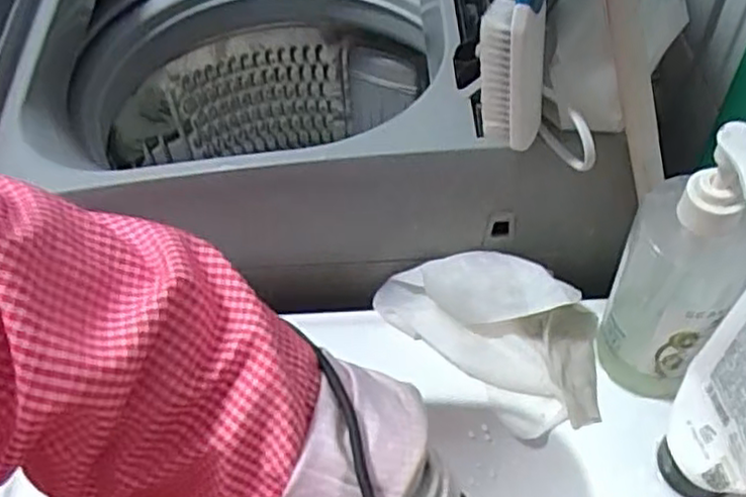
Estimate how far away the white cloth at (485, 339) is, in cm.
49.8
